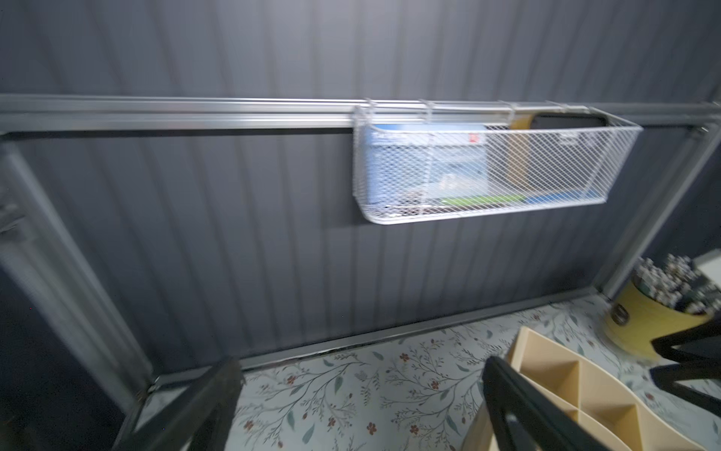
> Not the pixel distance, the real one: how far is the point at (170, 102) from the point at (658, 261) (cm)? Tell me briefly.
Roughly 109.4 centimeters.
> Determine whether the point at (64, 428) is positioned at a distance of less than 62 centimeters from the camera.
Yes.
> Say how far the point at (64, 428) is from the point at (326, 109). (in cm) Tell me briefly.
About 56.2 centimeters, straight-line.
> Give me the depth of the point at (170, 102). (in cm) Tell me briefly.
Estimated at 29.5 centimeters.
> Which has the lower depth value, the point at (326, 109) or the point at (325, 413)? Tell me briefly.
The point at (326, 109), by the look of it.
> How far off is the point at (658, 261) from whoever took this picture (cm)? Tell me briefly.
About 66.2 centimeters from the camera.
> Please determine how far apart the point at (325, 413) and the point at (345, 96) are. (in cm) Tell me briefly.
Around 49.7 centimeters.
